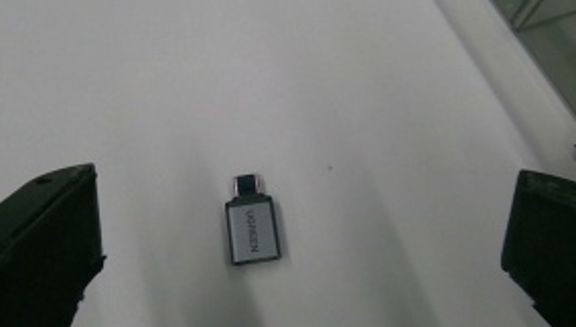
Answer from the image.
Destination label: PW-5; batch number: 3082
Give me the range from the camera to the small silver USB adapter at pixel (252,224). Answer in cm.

12.8 cm

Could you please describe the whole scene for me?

A small grey and black adapter lies on a plain, pale surface. Two dark gripper fingers reach in from the left and right edges, and the surface's raised edge shows at the upper right.

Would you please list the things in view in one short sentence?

In view are a small grey and black USB adapter, a pale surface, and two dark gripper fingers.

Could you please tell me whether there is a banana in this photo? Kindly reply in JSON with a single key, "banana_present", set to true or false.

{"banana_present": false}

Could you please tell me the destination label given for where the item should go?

The destination label is PW-5.

